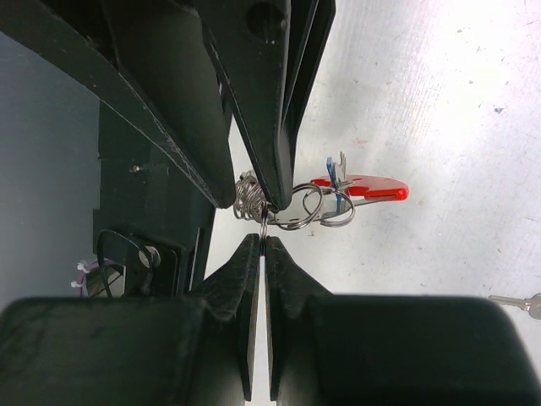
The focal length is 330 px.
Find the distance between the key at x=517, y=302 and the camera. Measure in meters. 0.30
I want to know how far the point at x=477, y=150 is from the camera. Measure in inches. 11
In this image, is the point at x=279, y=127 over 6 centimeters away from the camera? Yes.
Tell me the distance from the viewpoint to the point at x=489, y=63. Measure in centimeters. 25
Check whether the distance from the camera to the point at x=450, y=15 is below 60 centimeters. Yes.
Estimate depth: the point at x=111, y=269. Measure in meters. 0.43
